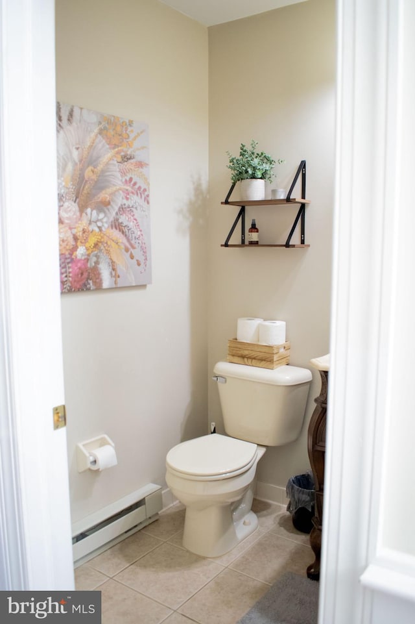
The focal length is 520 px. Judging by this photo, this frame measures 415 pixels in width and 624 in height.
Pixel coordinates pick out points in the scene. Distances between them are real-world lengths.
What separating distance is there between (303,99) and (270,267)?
847 millimetres

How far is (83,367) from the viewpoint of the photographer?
92.3 inches

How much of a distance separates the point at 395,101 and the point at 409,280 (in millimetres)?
278

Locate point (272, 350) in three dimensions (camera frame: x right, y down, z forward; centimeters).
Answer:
(33, 20, 264)

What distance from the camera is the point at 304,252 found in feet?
8.73

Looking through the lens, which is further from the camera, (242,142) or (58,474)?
(242,142)

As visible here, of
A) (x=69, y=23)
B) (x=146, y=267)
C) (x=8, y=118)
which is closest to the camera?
(x=8, y=118)

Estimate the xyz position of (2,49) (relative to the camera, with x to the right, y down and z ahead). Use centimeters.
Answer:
(-44, -57, 114)

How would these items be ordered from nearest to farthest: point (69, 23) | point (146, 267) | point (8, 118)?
point (8, 118) < point (69, 23) < point (146, 267)

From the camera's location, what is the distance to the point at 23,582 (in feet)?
4.32

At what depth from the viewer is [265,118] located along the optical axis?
2715mm

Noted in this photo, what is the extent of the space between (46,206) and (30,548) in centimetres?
84

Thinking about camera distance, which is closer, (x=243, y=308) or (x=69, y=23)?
(x=69, y=23)

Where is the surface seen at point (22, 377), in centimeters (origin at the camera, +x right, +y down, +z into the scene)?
(-44, 16, 124)

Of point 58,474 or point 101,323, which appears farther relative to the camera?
point 101,323

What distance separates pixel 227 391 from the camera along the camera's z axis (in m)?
2.74

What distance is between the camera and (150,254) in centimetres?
262

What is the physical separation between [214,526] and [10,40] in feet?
6.86

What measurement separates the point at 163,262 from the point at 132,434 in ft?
2.93

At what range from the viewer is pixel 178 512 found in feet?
9.21

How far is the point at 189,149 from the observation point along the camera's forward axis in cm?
281

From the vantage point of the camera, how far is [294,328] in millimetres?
2738

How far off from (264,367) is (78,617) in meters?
1.48
